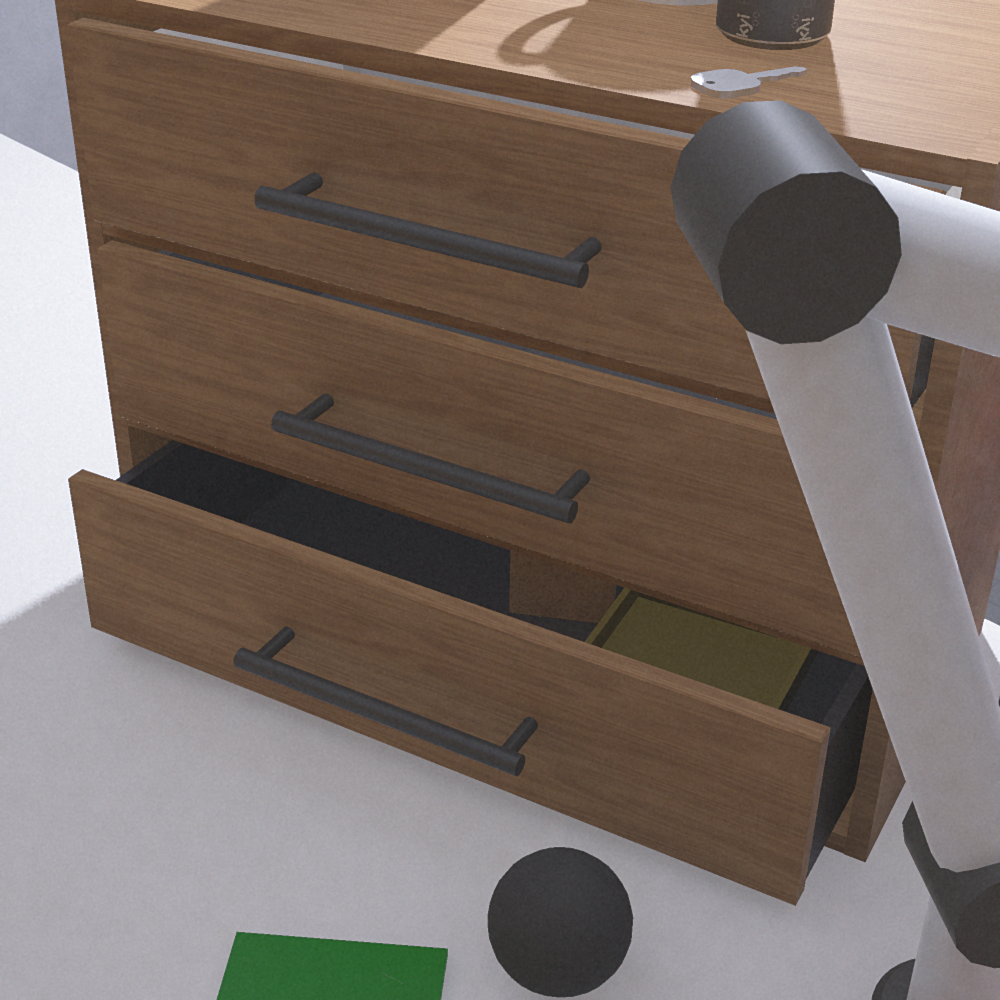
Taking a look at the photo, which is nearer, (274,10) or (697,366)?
(697,366)

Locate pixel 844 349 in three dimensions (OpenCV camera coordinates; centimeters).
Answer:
(10.3, -4.5, 48.4)

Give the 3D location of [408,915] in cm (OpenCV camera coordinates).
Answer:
(-4.4, 20.2, 78.7)

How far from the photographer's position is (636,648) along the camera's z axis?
93.6 cm

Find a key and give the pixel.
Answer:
[739, 81]

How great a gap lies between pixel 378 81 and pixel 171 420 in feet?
0.84

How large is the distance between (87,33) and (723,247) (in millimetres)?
464

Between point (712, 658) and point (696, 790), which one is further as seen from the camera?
point (712, 658)

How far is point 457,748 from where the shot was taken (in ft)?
2.59

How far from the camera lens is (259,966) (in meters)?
0.75

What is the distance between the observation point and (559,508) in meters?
0.75

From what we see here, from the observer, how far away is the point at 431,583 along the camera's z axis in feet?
3.25

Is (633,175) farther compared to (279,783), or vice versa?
(279,783)

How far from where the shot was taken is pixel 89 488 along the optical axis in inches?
35.09

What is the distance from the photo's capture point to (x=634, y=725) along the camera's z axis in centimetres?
77.3

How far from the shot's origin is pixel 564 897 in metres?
0.71

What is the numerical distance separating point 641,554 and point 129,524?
293 mm

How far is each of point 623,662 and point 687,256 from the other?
197 mm
